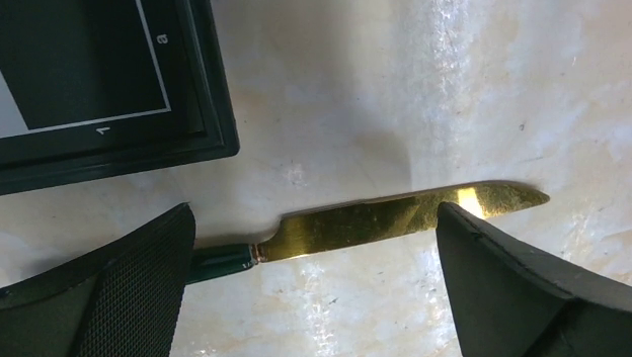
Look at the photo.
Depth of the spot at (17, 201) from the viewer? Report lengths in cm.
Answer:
14.1 cm
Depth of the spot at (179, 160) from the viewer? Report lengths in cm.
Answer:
11.9 cm
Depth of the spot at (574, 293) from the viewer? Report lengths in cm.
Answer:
7.5 cm
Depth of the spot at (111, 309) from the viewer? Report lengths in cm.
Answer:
9.0 cm
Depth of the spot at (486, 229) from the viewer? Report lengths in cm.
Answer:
11.7 cm
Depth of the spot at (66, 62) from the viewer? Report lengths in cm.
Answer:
10.2 cm
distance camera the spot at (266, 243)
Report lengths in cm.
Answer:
16.4 cm
